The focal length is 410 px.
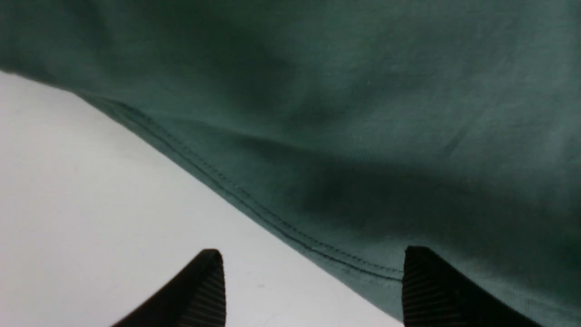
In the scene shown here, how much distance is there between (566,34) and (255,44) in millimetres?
100

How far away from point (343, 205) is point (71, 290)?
0.418ft

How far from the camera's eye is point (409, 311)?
0.11 metres

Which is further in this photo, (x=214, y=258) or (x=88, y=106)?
(x=88, y=106)

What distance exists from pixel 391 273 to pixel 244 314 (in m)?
0.07

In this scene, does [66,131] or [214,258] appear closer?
[214,258]

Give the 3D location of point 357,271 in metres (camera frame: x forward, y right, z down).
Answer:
(0.167, 0.023, 0.041)

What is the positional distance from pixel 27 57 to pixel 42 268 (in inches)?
3.63

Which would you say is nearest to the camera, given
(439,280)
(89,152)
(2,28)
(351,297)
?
(439,280)

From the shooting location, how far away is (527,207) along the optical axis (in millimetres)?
159

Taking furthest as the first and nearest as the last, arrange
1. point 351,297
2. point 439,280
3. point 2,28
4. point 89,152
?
point 351,297 > point 89,152 > point 2,28 > point 439,280

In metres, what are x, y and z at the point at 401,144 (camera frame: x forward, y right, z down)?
(0.147, 0.036, -0.010)

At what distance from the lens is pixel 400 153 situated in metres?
0.15

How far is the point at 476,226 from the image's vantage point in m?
0.16

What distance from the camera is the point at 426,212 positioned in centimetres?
15.8

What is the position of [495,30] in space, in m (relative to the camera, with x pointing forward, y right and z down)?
(0.132, 0.063, -0.045)

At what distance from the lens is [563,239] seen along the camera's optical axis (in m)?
0.16

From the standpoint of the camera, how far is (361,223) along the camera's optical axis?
0.16 m

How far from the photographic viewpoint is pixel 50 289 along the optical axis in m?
0.18

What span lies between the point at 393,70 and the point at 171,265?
0.12m

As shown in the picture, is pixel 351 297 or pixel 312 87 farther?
pixel 351 297

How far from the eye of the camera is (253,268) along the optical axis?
176 mm
